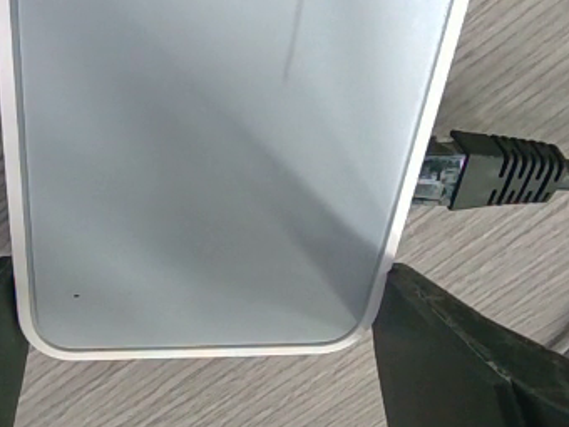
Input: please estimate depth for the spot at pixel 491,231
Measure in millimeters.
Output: roughly 182 millimeters
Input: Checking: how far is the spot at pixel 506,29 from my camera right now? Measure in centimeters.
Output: roughly 14.8 centimeters
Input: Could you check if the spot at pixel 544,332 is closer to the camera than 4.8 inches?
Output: nope
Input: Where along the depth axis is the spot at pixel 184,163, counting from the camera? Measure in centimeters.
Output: roughly 11.8 centimeters
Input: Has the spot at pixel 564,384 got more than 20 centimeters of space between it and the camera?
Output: nope
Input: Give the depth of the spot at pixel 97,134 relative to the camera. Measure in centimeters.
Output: roughly 11.2 centimeters
